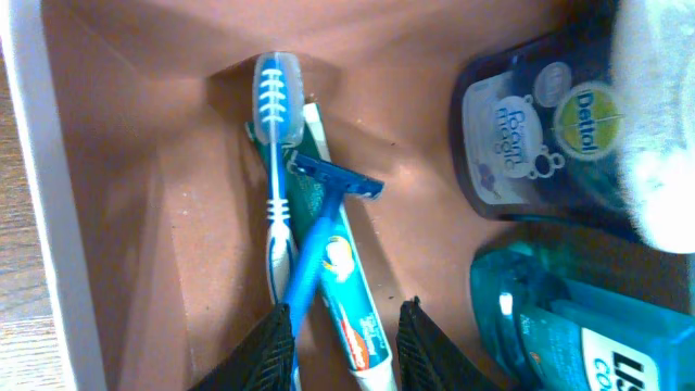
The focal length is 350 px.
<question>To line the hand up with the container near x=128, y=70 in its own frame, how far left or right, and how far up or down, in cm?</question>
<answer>7.9 cm to the left, then 5.7 cm up</answer>
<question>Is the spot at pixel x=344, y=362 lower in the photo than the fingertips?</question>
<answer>yes</answer>
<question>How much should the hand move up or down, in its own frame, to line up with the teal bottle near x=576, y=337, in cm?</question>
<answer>3.1 cm down</answer>
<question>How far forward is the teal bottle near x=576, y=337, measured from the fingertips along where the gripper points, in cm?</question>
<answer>about 2.2 cm</answer>
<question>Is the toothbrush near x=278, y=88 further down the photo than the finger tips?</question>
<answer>no</answer>
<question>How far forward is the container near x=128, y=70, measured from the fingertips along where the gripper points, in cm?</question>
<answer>about 6.3 cm</answer>
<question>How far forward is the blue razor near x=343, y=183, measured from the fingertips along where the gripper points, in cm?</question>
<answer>about 6.8 cm</answer>
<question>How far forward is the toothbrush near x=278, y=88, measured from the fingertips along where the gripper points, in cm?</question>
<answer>about 7.0 cm</answer>
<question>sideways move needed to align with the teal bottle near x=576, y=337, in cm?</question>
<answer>8.5 cm to the right</answer>
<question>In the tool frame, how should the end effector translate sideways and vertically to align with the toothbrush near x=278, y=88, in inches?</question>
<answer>1.0 in to the left, then 1.9 in up</answer>
